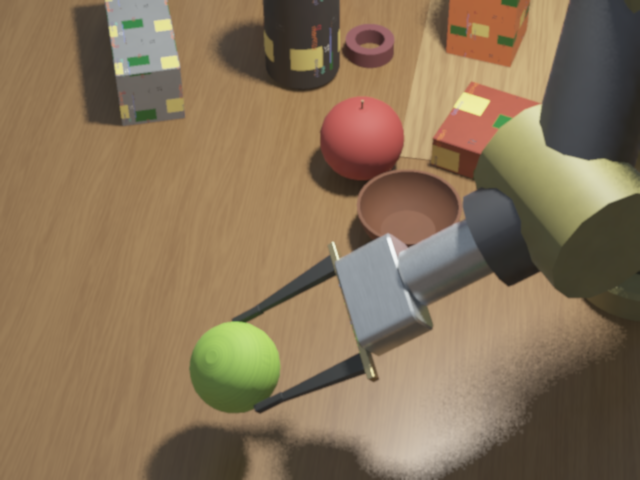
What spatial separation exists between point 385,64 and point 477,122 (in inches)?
6.54

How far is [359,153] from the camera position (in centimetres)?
141.7

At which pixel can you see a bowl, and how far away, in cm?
(408, 205), 143.4 cm

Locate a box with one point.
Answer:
(145, 61)

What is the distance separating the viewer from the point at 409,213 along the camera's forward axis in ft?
4.694

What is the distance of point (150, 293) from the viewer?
4.488ft

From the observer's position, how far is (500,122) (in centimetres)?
146.8

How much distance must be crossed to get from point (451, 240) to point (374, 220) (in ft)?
1.008

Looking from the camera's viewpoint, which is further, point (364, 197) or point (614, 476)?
point (364, 197)

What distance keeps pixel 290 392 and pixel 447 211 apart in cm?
32.3

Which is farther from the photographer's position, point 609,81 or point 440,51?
point 440,51

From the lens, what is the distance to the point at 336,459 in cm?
123.8

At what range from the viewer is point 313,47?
1.519 m

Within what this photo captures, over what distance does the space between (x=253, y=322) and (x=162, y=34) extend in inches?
13.89

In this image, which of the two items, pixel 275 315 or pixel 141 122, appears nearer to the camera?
pixel 275 315

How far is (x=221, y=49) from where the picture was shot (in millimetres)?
1612

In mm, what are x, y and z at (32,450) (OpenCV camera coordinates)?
(-243, 178, 1247)

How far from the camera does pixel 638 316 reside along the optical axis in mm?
1330

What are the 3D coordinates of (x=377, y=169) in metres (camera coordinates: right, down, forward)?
(0.056, -0.068, 1.432)
